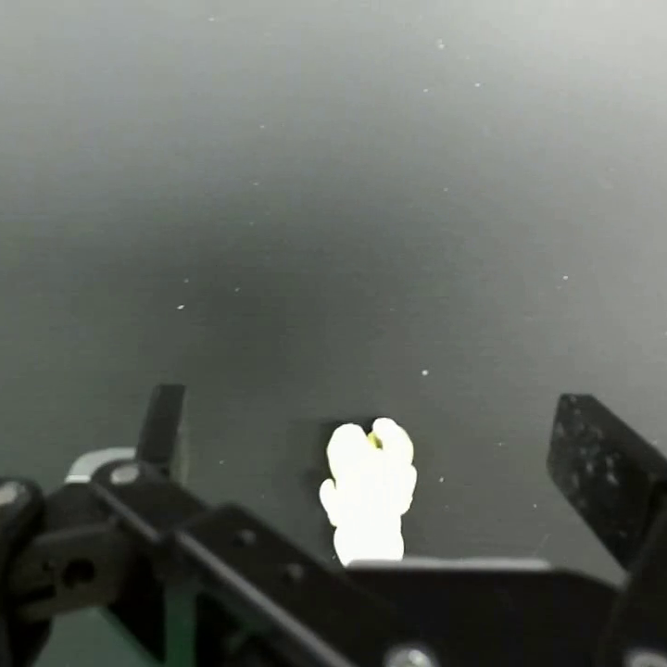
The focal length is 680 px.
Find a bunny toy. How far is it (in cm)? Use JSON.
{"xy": [370, 496], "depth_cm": 34.6}
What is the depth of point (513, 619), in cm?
8.7
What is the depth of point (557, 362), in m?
0.323
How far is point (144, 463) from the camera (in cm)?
12.1
